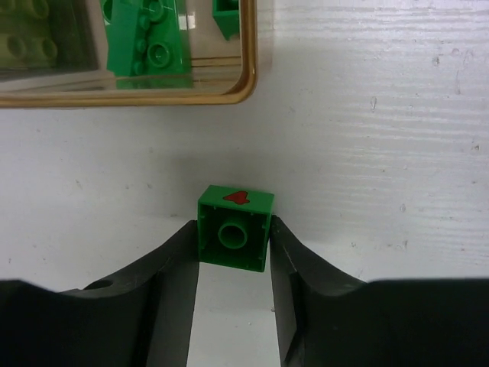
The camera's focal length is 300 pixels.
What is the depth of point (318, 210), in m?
0.145
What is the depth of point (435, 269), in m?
0.145
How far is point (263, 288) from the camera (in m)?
0.169
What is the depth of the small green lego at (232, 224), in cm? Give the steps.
Actual size ≈ 3.6 cm
Opposite edges: (227, 265), (237, 189)
Size in the image = √((237 − 227)² + (265 − 189)²) = 77 px
Distance from the camera = focal length × actual size / size in the image = 300 × 3.6 / 77 = 14.0 cm
